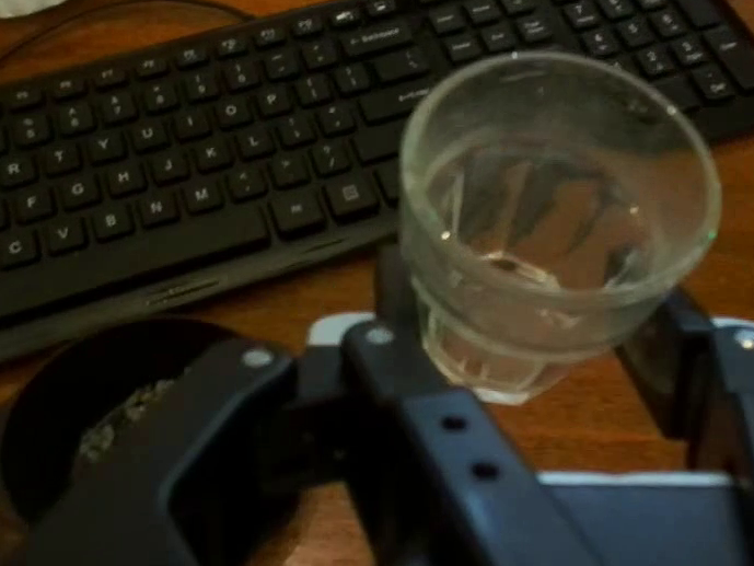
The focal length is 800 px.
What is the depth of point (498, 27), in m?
0.385
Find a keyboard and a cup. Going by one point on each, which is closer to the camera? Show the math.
Keyboard: pixel (25, 212), depth ≈ 32.7 cm
Cup: pixel (560, 180), depth ≈ 16.1 cm
Depths: 16.1 < 32.7
Closer: cup
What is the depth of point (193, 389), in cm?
11.1
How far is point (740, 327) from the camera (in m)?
0.129
